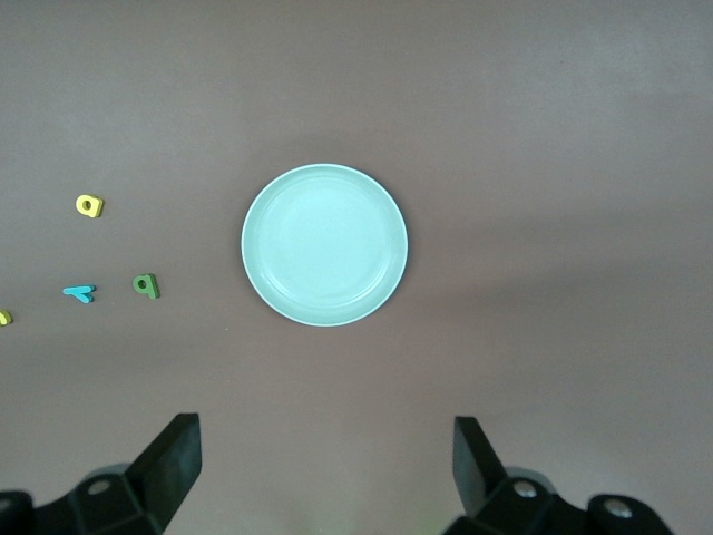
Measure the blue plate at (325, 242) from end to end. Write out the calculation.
Actual span ≈ 19.8 cm
Opposite edges: (242, 245), (407, 245)
Apparent span = 407 - 242 = 165 px
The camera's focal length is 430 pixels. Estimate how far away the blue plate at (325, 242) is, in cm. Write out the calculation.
Depth = focal length · actual span / apparent span = 430 · 19.8 / 165 = 51.6 cm
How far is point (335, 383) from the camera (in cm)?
58.7
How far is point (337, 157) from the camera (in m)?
0.52
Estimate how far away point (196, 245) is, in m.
0.54
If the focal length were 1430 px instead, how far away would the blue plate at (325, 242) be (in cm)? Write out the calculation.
Depth = focal length · actual span / apparent span = 1430 · 19.8 / 165 = 171.6 cm
